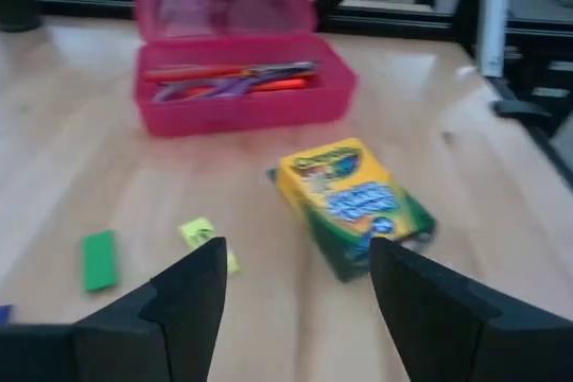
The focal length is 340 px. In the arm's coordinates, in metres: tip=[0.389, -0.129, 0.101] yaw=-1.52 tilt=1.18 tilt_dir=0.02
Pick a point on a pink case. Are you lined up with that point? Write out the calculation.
Pink case: pixel (198, 32)
Where the gripper would land if it went straight down: (275, 376)
Offset right in the image ~ -0.093 m
Offset up in the image ~ 0.371 m
Image right, in the arm's axes = (cos(yaw), sin(yaw)) = (cos(-1.52), sin(-1.52)) = (0.051, -0.999)
Image up, in the arm's axes = (-sin(yaw), cos(yaw)) = (0.999, 0.051)
Move = offset right * image right + offset up * image up = -0.093 * (0.051, -0.999) + 0.371 * (0.999, 0.051) = (0.366, 0.112) m
Target = tip + move = (0.389, -0.129) + (0.366, 0.112) = (0.755, -0.017) m
Length of the move = sqrt(0.366**2 + 0.112**2) = 0.383 m
Lined up (within 0.02 m)? 0.383 >= 0.02, so no
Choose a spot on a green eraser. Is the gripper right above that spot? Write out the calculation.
Green eraser: pixel (100, 242)
Where the gripper would land if it went straight down: (275, 376)
Offset right in the image ~ -0.118 m
Offset up in the image ~ 0.080 m
Image right, in the arm's axes = (cos(yaw), sin(yaw)) = (cos(-1.52), sin(-1.52)) = (0.051, -0.999)
Image up, in the arm's axes = (-sin(yaw), cos(yaw)) = (0.999, 0.051)
Move = offset right * image right + offset up * image up = -0.118 * (0.051, -0.999) + 0.080 * (0.999, 0.051) = (0.074, 0.122) m
Target = tip + move = (0.389, -0.129) + (0.074, 0.122) = (0.463, -0.007) m
Length of the move = sqrt(0.074**2 + 0.122**2) = 0.143 m
Lined up (within 0.02 m)? 0.143 >= 0.02, so no
